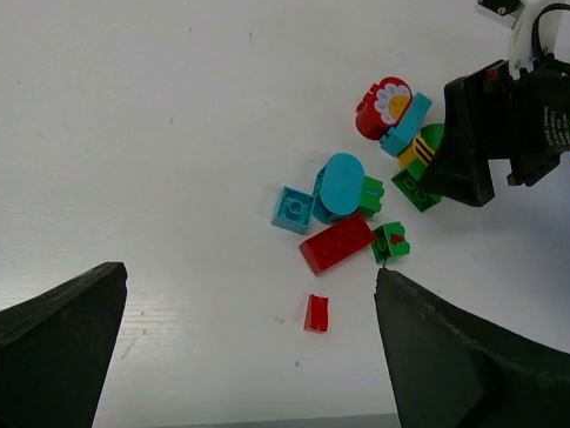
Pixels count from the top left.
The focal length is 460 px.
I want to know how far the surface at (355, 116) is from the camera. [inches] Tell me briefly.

The surface at (355, 116) sits 19.4 in from the camera.

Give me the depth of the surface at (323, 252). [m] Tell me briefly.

The range from the camera to the surface at (323, 252) is 0.416 m.

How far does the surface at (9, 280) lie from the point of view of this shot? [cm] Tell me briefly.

The estimated depth of the surface at (9, 280) from the camera is 35.6 cm.

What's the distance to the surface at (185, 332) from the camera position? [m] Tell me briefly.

From where the picture was taken, the surface at (185, 332) is about 0.380 m away.

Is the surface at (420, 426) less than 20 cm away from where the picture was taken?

Yes.

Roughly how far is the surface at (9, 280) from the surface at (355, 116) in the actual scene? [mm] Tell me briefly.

From the surface at (9, 280) to the surface at (355, 116) it is 360 mm.

